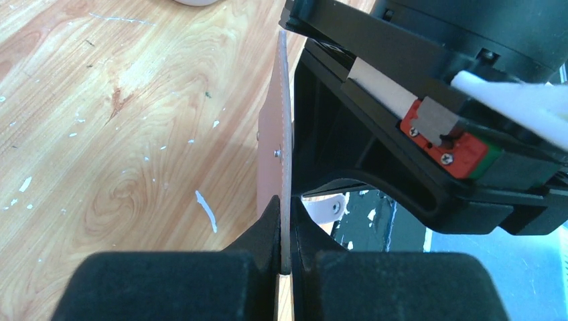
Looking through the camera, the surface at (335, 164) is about 11.4 cm away.
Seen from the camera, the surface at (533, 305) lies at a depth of 40.6 cm.
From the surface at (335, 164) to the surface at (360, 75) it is 4.1 cm.
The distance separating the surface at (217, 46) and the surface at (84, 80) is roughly 10.8 cm.
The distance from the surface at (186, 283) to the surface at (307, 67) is 11.4 cm.
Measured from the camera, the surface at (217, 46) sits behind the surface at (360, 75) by 17.5 cm.
